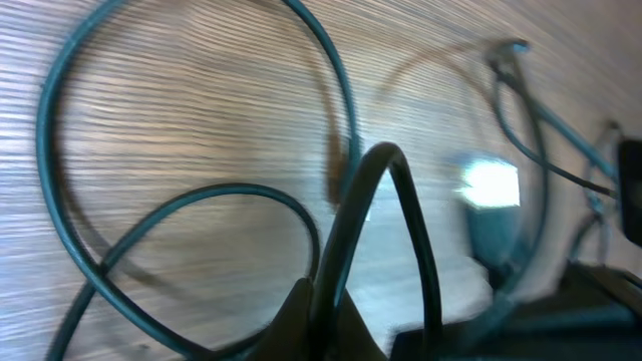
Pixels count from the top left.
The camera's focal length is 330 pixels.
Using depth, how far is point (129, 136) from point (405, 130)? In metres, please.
0.170 metres
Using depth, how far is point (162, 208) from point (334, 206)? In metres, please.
0.100 metres
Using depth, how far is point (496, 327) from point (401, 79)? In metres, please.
0.163 metres
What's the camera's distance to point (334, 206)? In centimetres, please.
20.7 centimetres
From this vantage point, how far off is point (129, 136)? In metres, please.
0.140 metres
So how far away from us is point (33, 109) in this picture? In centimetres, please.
12.2 centimetres
